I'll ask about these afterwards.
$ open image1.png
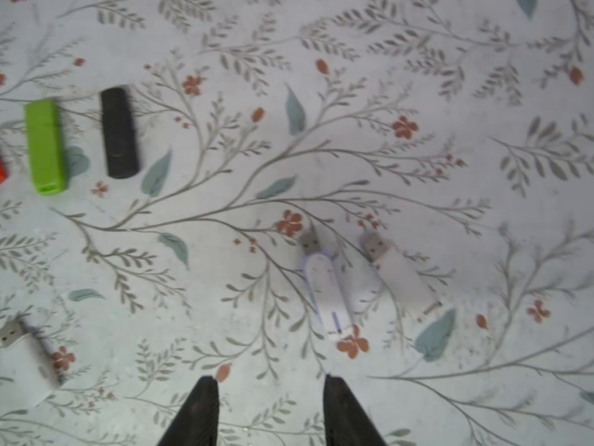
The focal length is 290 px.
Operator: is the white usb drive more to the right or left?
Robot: left
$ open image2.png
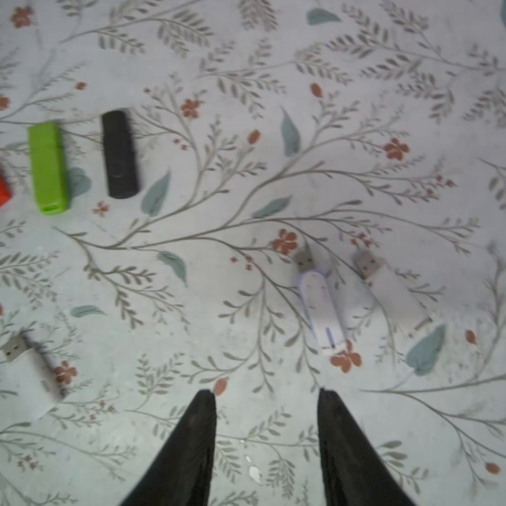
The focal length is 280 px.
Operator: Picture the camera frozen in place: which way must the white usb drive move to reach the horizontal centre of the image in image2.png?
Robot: right
